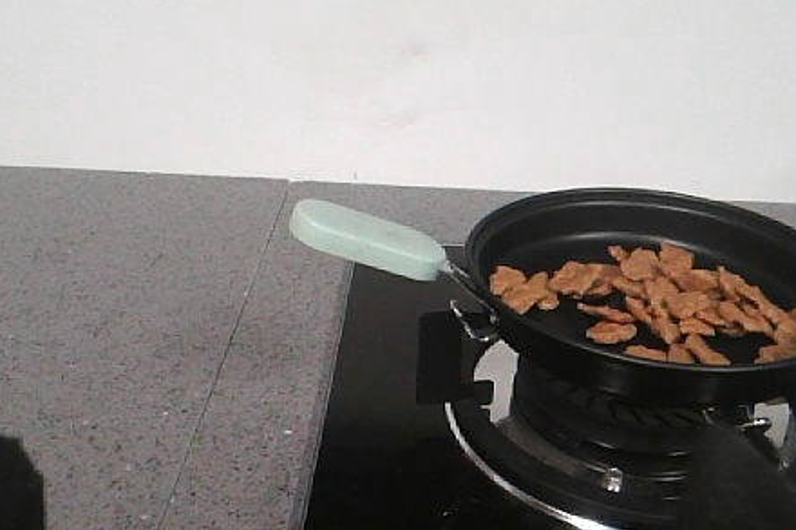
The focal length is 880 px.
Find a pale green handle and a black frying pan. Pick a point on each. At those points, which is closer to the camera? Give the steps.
Pale green handle: at (341, 230), depth ≈ 34.5 cm
Black frying pan: at (541, 230), depth ≈ 45.1 cm
Depths: 34.5 < 45.1
Closer to the camera: pale green handle
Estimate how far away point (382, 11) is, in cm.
60.7
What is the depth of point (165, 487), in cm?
39.4
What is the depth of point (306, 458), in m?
0.41
